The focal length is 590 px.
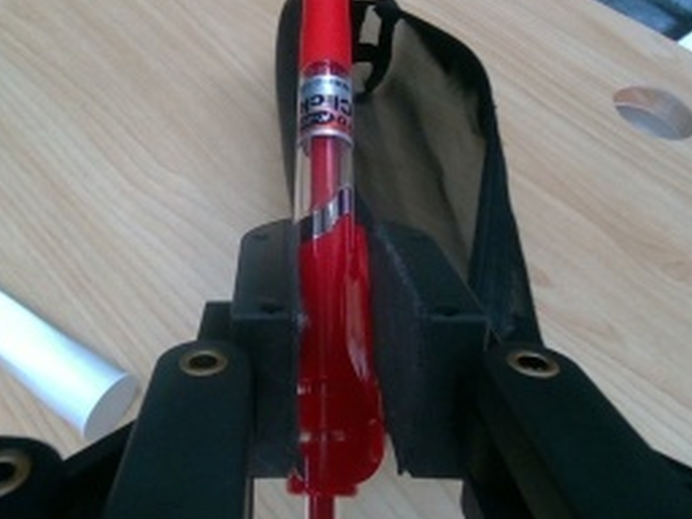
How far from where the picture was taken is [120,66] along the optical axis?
0.32m

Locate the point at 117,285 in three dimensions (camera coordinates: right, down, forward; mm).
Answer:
(-97, 11, 241)

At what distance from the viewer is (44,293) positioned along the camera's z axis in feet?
0.76

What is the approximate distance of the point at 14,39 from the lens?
0.32 m

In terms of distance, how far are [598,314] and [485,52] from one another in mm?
191

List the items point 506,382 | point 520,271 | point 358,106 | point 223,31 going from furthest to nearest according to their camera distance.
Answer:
point 223,31, point 358,106, point 520,271, point 506,382

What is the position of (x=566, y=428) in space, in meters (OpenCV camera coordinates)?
(0.023, 0.018, 0.065)

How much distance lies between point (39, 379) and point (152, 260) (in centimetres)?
7.4

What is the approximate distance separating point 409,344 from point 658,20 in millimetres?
1862

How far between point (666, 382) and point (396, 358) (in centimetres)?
21.8

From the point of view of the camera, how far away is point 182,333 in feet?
0.77

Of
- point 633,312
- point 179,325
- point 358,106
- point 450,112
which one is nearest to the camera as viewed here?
point 179,325

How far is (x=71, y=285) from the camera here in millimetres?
237

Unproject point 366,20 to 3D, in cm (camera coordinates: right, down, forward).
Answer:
(1.0, -12.3, 30.1)

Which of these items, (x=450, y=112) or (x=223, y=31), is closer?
(x=450, y=112)

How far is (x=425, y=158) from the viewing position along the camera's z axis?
0.30 m

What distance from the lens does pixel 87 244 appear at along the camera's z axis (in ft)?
0.82

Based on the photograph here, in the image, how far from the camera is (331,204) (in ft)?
0.42

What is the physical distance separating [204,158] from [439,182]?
117 mm

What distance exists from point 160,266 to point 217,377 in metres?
0.19

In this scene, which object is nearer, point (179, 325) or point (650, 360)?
point (179, 325)

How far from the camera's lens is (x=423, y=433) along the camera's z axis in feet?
0.27

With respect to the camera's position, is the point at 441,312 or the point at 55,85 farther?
the point at 55,85
